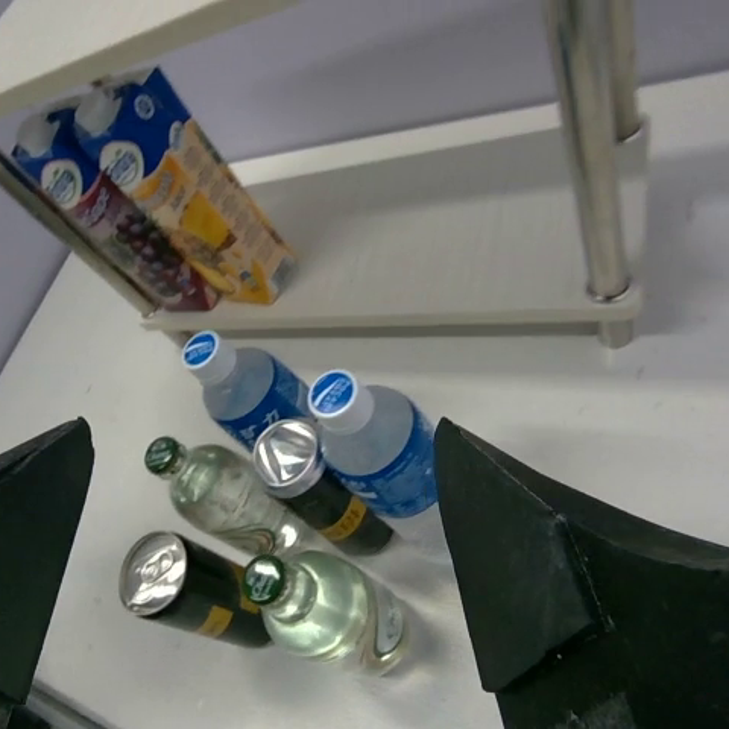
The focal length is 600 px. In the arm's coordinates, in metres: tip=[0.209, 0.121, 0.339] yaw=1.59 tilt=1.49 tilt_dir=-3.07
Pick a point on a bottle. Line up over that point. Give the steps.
Bottle: at (327, 614)
Going straight down, the gripper lands at: (530, 644)
Error right in the image ≈ -0.088 m
Error up in the image ≈ 0.005 m
Image right, in the arm's axes = (cos(yaw), sin(yaw)) = (cos(1.59), sin(1.59)) = (-0.019, 1.000)
Image up, in the arm's axes = (-sin(yaw), cos(yaw)) = (-1.000, -0.019)
Move = error right × image right + error up × image up = -0.088 × (-0.019, 1.000) + 0.005 × (-1.000, -0.019) = (-0.003, -0.088) m
Target = tip + move = (0.209, 0.121) + (-0.003, -0.088) = (0.206, 0.033) m
Distance to move = √((-0.003)² + (-0.088)²) = 0.088 m
Lined up to begin with (within 0.02 m)? 0.088 ≥ 0.02, so no
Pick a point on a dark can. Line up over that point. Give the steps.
Dark can: at (183, 585)
Going straight down, the gripper lands at: (530, 644)
Error right in the image ≈ -0.178 m
Error up in the image ≈ 0.026 m
Image right, in the arm's axes = (cos(yaw), sin(yaw)) = (cos(1.59), sin(1.59)) = (-0.019, 1.000)
Image up, in the arm's axes = (-sin(yaw), cos(yaw)) = (-1.000, -0.019)
Move = error right × image right + error up × image up = -0.178 × (-0.019, 1.000) + 0.026 × (-1.000, -0.019) = (-0.023, -0.178) m
Target = tip + move = (0.209, 0.121) + (-0.023, -0.178) = (0.186, -0.057) m
Distance to move = √((-0.023)² + (-0.178)²) = 0.179 m
Lined up to begin with (within 0.02 m)? 0.179 ≥ 0.02, so no
